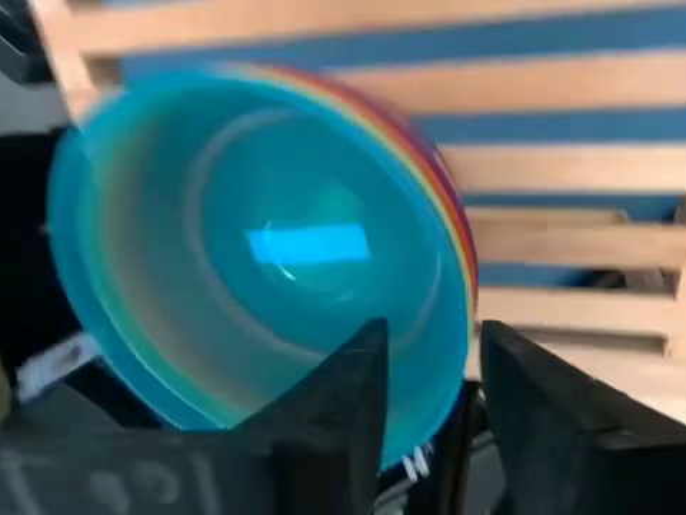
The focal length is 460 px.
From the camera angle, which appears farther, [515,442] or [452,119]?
[452,119]

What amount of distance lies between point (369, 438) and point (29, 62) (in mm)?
395

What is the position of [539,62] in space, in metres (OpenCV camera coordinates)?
(0.060, -0.059, 0.135)

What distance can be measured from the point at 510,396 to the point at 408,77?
11.0 centimetres

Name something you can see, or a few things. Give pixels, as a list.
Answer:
- teal bowl [259, 258]
- nested bowls [433, 375]

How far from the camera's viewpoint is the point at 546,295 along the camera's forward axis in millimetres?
166

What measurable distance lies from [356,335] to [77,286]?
0.321 feet

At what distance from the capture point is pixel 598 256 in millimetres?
153

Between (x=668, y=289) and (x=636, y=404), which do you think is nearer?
(x=636, y=404)

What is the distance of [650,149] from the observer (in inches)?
5.28

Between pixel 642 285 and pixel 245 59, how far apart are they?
169 millimetres

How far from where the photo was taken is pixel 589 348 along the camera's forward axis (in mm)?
169

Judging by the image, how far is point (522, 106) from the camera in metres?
0.142

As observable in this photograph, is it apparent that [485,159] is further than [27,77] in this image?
No

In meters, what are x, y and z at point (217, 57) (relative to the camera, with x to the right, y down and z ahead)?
(-0.047, -0.076, 0.183)

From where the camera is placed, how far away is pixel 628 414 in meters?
0.059

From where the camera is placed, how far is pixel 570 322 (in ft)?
0.545

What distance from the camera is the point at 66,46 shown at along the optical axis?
0.192 metres
